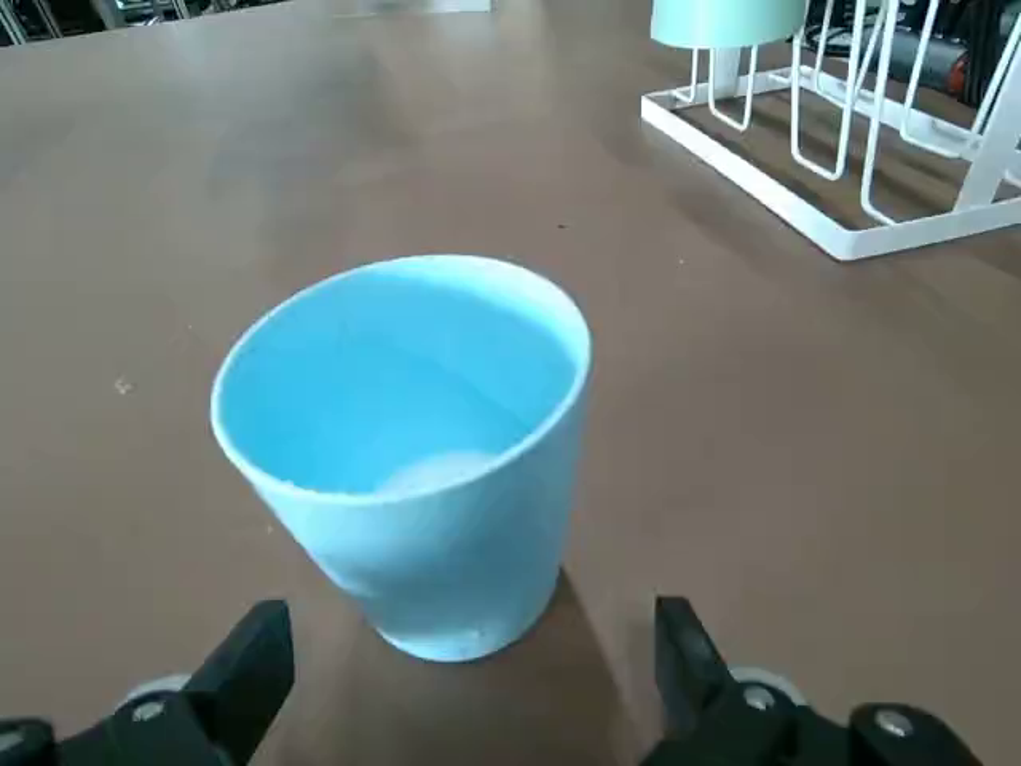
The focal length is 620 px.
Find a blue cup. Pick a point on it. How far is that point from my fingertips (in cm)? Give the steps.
Where the fingertips would meet: at (478, 602), depth ≈ 15.6 cm
Blue cup: at (463, 479), depth ≈ 10.3 cm
Forward = object depth − fingertip depth = 10.3 − 15.6 = -5.3 cm
Right of the fingertips ≈ 0.0 cm
Down from the fingertips ≈ -3.9 cm
Total distance = √(forward² + right² + down²) = √((-5.3)² + 0.0² + (-3.9)²) = 6.6 cm
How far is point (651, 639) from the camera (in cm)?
16.2
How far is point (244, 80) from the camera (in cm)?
64.0
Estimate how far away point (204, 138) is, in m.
0.51
